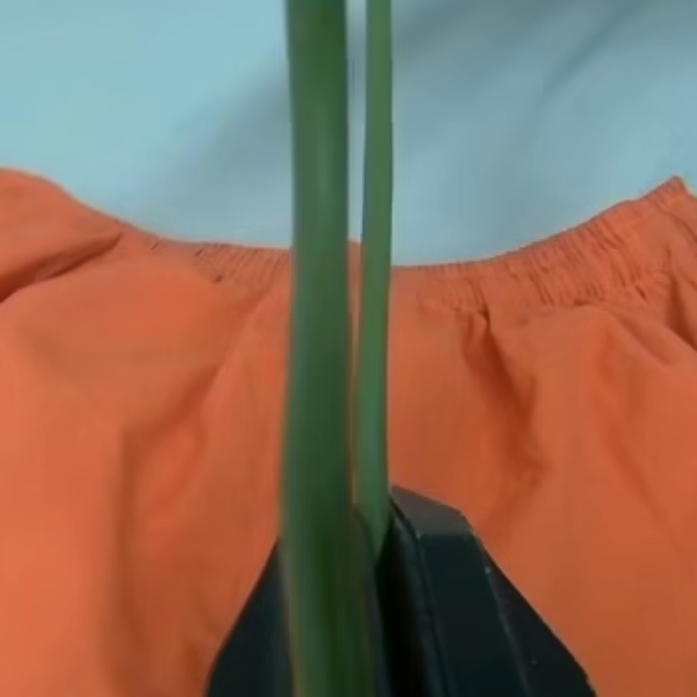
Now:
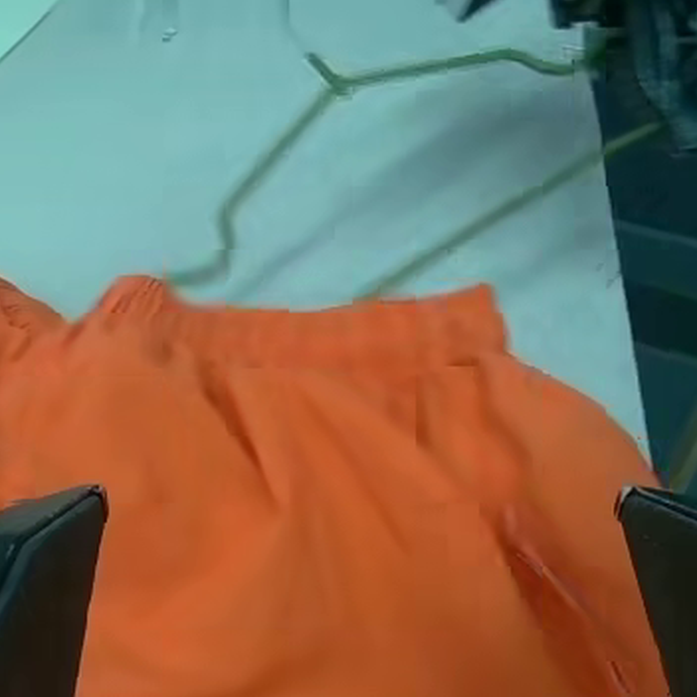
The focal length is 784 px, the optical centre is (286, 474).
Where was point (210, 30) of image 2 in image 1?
out of view
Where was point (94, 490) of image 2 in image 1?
on the gripper
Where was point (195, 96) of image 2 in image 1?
out of view
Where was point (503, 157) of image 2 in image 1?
[647, 32]
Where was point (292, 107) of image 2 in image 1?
out of view
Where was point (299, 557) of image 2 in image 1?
hidden
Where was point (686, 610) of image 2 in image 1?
on the gripper
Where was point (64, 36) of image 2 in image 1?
out of view
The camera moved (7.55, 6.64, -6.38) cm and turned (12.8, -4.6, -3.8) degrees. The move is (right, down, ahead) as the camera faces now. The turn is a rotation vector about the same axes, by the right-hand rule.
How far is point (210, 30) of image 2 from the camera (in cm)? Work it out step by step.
In image 1: out of view, so can't triangulate
Depth by eye ≈ 54.6 cm
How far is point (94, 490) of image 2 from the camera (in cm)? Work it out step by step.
In image 1: it moves with the camera, so can't triangulate
Depth by eye ≈ 10.0 cm
